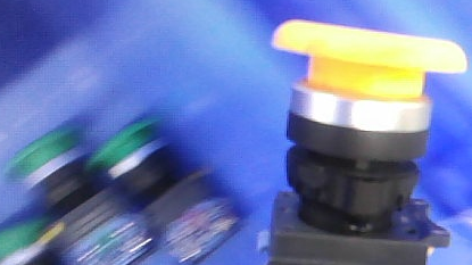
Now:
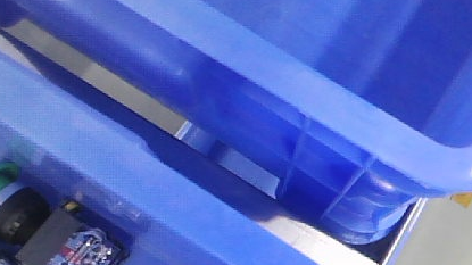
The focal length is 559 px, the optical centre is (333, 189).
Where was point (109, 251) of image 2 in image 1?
[227, 225]
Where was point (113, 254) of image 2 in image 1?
[230, 228]
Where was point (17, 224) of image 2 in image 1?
[151, 182]
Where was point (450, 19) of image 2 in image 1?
out of view
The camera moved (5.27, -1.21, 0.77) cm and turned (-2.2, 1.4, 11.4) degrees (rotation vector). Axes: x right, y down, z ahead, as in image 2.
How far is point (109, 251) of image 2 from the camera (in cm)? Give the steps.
Match in image 1: (227, 225)
Lens distortion: small
Without the rotation = (227, 225) rotated by (2.2, -1.4, -11.4) degrees = (220, 225)
Disparity in x = 220 - 109 = 111 px
Pixels from centre = 220 - 333 = -113 px
Depth = (focal length * move right - pixels from centre * move ahead) / disparity = (559 * 5.27 - (-113) * 0.77) / 111 = (2945.93 - (-87.01)) / 111 = 3032.94 / 111 = 27.3 cm
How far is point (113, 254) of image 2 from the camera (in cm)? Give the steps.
Match in image 1: (230, 228)
Lens distortion: small
Without the rotation = (230, 228) rotated by (2.2, -1.4, -11.4) degrees = (224, 228)
Disparity in x = 224 - 113 = 111 px
Pixels from centre = 224 - 333 = -109 px
Depth = (focal length * move right - pixels from centre * move ahead) / disparity = (559 * 5.27 - (-109) * 0.77) / 111 = (2945.93 - (-83.93)) / 111 = 3029.86 / 111 = 27.3 cm
